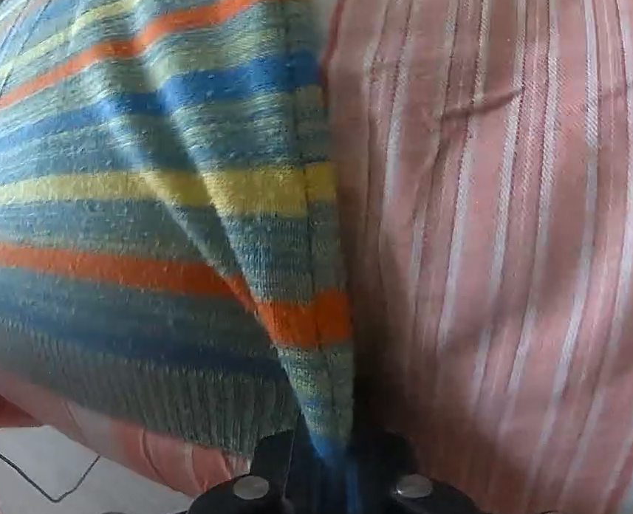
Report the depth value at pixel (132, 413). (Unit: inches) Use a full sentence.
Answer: The distance from the camera to pixel (132, 413) is 5.1 in.
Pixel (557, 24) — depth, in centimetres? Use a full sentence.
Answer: Pixel (557, 24) sits 8.6 cm from the camera.
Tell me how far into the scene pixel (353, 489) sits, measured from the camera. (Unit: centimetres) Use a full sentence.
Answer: The distance from the camera to pixel (353, 489) is 7.7 cm.
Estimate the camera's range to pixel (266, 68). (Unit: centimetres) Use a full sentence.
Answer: The z-distance from the camera to pixel (266, 68) is 10.3 cm.
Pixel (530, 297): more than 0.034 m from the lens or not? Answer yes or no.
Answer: yes
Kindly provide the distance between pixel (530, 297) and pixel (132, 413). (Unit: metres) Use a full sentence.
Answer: The real-world distance between pixel (530, 297) and pixel (132, 413) is approximately 0.117 m.
